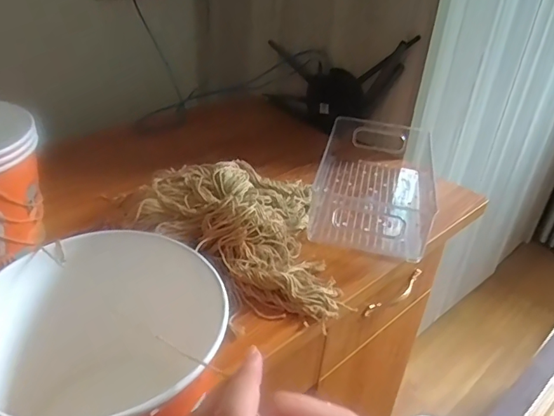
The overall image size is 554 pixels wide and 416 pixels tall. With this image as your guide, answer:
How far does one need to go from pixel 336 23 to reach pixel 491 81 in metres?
0.368

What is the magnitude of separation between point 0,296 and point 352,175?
54.9cm

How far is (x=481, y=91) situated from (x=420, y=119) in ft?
0.889

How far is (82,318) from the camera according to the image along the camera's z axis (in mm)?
377

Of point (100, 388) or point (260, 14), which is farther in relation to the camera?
point (260, 14)

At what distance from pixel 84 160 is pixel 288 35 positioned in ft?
1.503

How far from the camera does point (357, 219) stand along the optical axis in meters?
0.646

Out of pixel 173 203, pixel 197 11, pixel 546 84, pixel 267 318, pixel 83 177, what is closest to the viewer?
pixel 267 318

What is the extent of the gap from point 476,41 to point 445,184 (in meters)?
0.293

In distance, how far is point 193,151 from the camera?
947mm

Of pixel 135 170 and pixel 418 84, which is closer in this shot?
pixel 418 84

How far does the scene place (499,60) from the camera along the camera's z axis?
95.2 centimetres

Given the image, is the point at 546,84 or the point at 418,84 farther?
the point at 546,84

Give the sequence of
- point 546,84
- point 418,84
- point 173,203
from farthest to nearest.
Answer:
point 546,84
point 418,84
point 173,203

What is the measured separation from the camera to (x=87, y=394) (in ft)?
1.252

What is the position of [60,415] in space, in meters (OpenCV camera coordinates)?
(-0.170, 0.162, 0.374)

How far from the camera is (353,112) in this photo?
2.757 feet

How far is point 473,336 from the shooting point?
1.399m

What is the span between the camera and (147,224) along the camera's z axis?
0.548 m

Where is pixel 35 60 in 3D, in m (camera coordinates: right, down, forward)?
(-0.374, -0.228, 0.741)

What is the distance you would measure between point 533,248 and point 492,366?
611 mm

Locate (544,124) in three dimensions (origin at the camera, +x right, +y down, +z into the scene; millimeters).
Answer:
(786, -245, 1402)

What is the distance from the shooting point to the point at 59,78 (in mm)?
760
